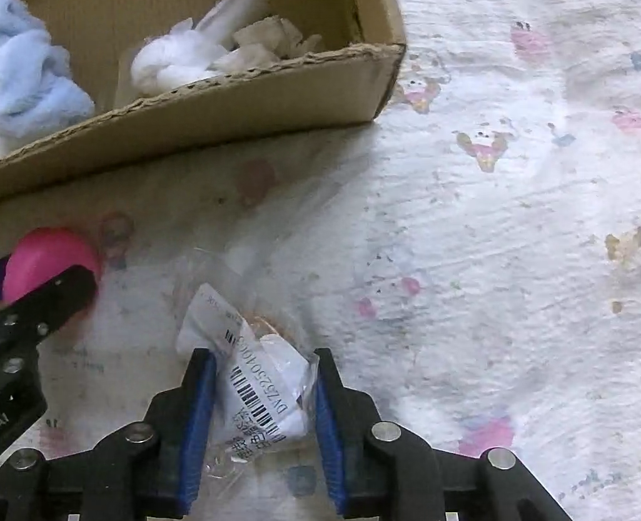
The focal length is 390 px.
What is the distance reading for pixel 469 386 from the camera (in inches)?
4.27

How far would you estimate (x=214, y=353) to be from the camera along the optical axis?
118 millimetres

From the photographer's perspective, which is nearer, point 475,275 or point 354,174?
point 475,275

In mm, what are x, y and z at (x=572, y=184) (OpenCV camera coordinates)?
(92, -27, 116)

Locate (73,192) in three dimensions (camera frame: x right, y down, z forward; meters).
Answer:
(-0.119, -0.034, 0.158)

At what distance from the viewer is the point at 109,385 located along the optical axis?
5.51 inches

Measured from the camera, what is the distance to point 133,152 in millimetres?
123

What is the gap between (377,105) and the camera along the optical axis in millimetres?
119

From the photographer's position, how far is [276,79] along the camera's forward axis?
6.8 cm

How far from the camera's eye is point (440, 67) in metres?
0.15

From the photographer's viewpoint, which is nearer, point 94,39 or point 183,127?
point 183,127

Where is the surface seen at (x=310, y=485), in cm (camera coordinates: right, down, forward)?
(-0.1, 7.4, 11.1)

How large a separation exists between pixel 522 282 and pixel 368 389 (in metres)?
0.06

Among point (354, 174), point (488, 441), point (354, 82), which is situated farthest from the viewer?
point (354, 174)

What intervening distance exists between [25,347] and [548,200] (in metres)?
0.18

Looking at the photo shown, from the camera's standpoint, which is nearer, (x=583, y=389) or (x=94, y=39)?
(x=583, y=389)

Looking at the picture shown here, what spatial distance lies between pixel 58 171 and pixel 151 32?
0.09 meters

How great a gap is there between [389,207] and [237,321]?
0.207 feet

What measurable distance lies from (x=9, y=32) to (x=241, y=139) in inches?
4.71

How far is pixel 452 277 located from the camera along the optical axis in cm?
11.6

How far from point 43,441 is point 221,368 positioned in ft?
0.41

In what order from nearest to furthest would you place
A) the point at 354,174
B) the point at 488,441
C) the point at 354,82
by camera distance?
the point at 354,82 → the point at 488,441 → the point at 354,174

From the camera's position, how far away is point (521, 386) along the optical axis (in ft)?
0.35
